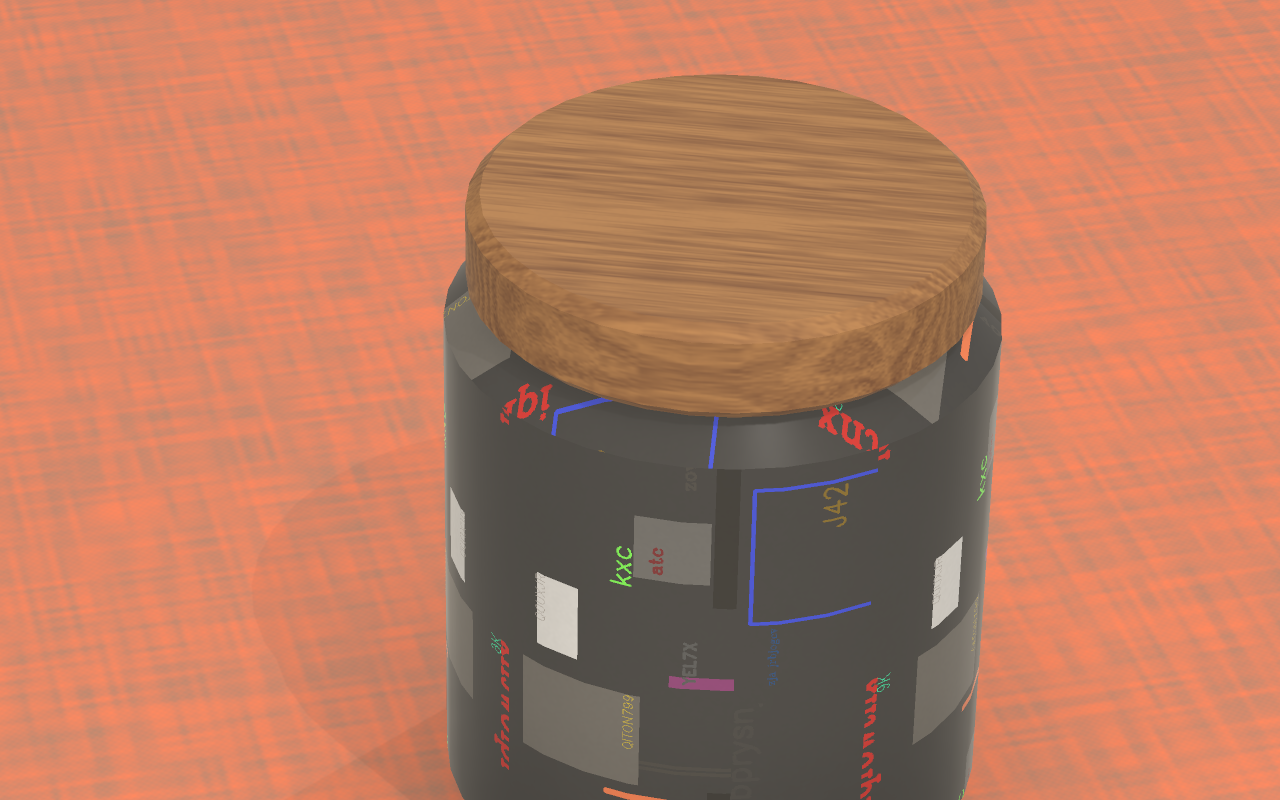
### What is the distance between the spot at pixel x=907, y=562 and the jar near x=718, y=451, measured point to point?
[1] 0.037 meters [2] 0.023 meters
1

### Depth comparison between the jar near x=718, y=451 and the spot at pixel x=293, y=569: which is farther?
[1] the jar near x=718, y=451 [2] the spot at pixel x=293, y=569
2

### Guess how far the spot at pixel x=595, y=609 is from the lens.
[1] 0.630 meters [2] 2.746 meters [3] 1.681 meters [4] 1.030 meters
1

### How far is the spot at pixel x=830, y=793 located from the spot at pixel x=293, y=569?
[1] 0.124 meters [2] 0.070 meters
1

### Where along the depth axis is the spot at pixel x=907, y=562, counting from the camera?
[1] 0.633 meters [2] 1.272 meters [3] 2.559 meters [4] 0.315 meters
1

